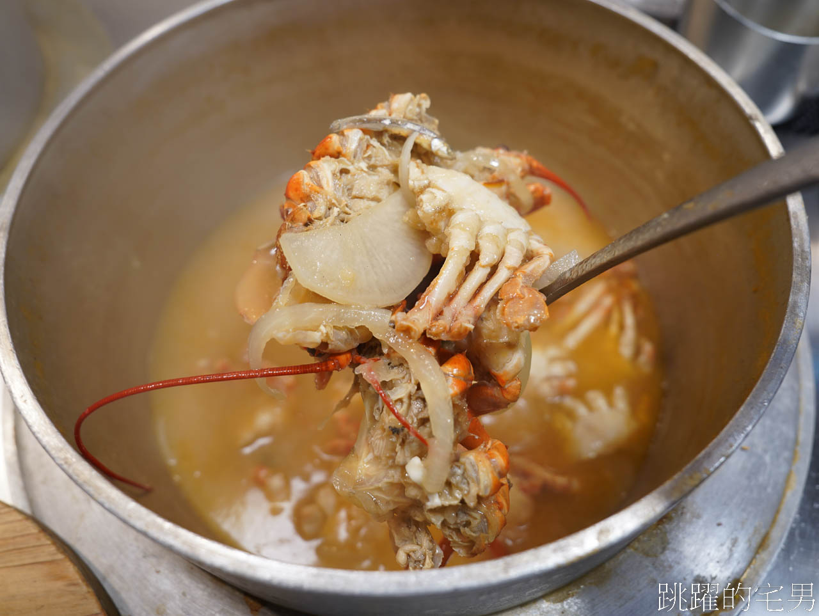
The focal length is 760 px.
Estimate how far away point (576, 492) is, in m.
0.350
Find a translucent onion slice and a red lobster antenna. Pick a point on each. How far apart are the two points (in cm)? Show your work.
Translucent onion slice: at (388, 336), depth ~ 24.4 cm
Red lobster antenna: at (219, 379), depth ~ 25.3 cm
Difference across the image ~ 5.8 cm
Depth difference = 25.3 - 24.4 = 0.9 cm
Distance = sqrt(difference across the image**2 + depth difference**2) = sqrt(5.8**2 + 0.9**2) = 5.9 cm
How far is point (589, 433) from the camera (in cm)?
36.6
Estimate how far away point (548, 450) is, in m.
0.362
